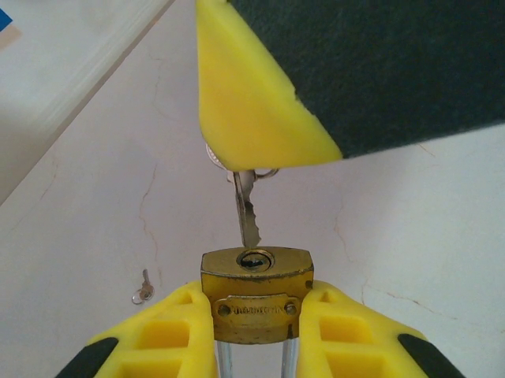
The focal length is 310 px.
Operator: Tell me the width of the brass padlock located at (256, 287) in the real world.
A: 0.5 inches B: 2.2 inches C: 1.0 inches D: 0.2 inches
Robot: C: 1.0 inches
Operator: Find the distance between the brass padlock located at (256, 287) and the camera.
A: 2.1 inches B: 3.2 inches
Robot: B: 3.2 inches
